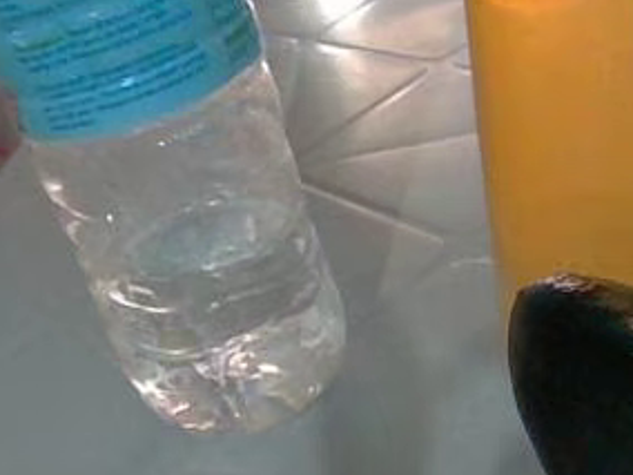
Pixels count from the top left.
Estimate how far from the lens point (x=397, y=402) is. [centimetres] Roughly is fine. I'd estimate 24 cm.
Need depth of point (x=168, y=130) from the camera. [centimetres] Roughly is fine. 20 cm, roughly.
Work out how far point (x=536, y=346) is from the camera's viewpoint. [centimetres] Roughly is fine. It's about 10 cm away.
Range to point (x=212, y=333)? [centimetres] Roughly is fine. Maybe 23 cm.
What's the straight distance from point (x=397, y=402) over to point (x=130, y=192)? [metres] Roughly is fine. Best guess: 0.09 m.
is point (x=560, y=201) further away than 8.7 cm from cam yes
